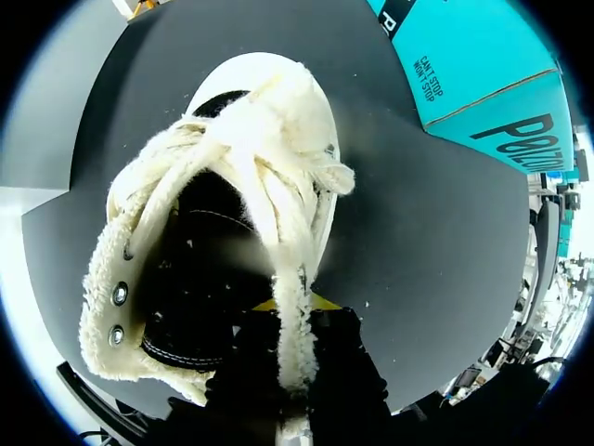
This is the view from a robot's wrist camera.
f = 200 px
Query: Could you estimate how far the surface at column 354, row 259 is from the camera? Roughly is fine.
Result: It's 14 cm away.
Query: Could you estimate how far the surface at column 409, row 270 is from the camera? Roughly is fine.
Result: It's 15 cm away.
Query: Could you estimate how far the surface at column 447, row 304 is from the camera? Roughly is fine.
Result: It's 16 cm away.
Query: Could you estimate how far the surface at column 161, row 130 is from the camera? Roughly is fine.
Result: It's 12 cm away.
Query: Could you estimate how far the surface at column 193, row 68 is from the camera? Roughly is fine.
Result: It's 12 cm away.
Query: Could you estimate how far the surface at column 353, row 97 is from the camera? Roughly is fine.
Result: It's 13 cm away.
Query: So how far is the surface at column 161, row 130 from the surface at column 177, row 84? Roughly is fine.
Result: Close to 5 cm.
